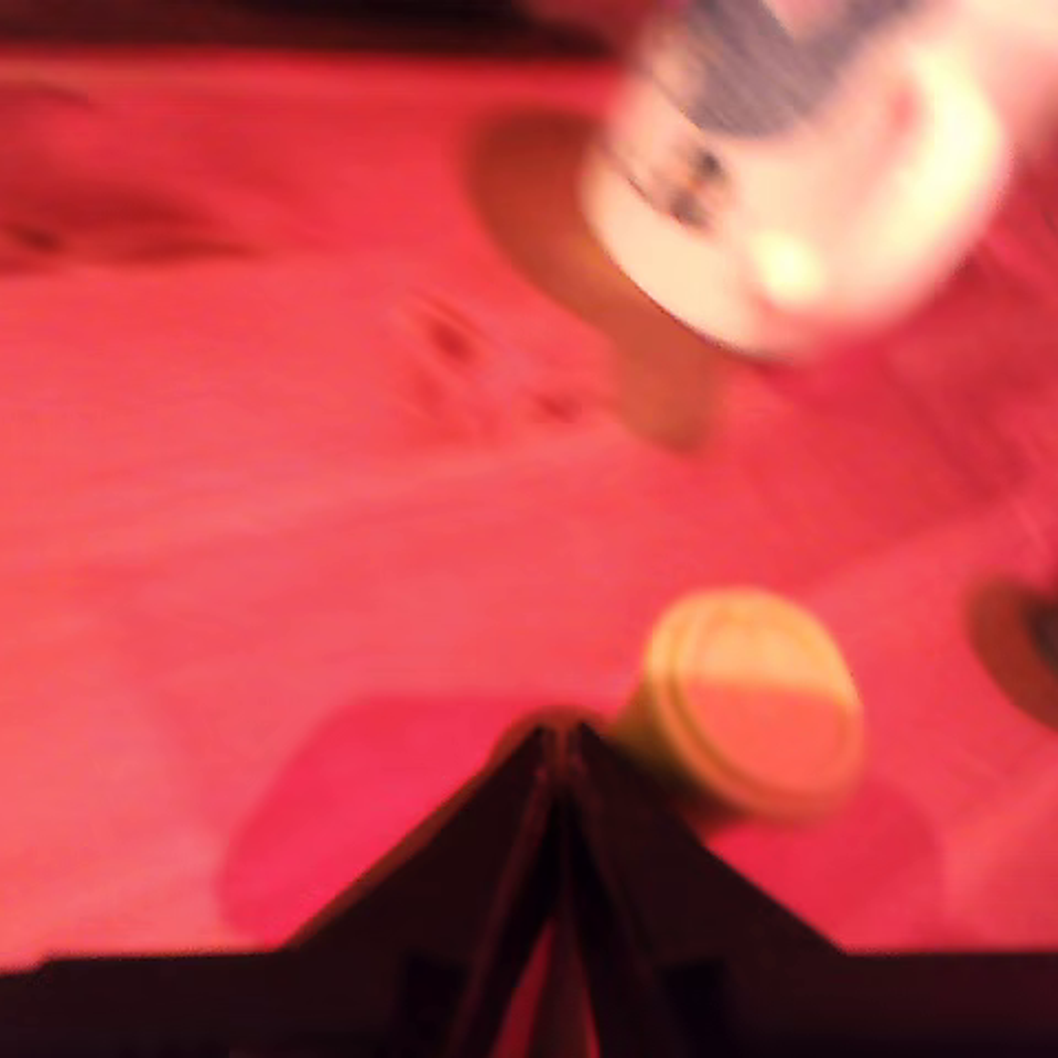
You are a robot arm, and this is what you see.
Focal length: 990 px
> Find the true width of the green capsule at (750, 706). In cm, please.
2.8 centimeters
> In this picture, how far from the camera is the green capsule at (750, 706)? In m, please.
0.117 meters
